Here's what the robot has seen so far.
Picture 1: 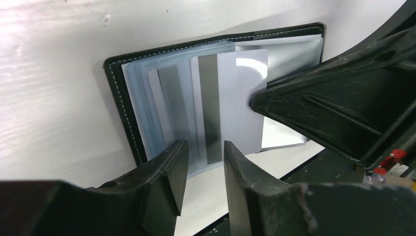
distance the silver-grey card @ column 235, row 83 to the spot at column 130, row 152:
8.8 cm.
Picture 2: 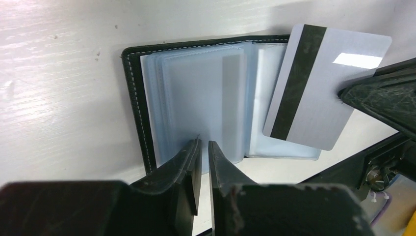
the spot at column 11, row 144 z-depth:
11.4 cm.
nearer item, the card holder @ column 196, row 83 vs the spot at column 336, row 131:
The card holder @ column 196, row 83.
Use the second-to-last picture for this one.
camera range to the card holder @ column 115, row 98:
12.7 cm.
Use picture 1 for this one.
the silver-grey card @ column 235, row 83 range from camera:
15.3 cm.
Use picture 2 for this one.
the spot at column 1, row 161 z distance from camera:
11.5 cm.
